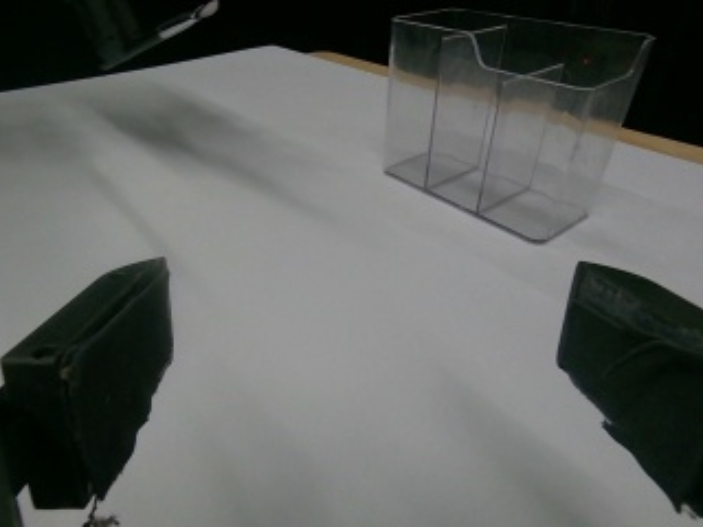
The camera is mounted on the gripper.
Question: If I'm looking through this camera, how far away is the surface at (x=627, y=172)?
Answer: Around 13.9 inches.

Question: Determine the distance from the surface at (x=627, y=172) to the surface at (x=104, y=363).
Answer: It comes to 14.9 inches.

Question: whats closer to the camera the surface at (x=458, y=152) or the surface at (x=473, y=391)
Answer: The surface at (x=473, y=391) is in front.

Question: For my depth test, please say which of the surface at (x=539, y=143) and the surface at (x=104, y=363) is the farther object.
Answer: the surface at (x=539, y=143)

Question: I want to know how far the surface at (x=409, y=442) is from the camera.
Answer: Estimated at 6.7 inches.

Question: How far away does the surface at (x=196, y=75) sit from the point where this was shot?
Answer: I'd say 21.9 inches.

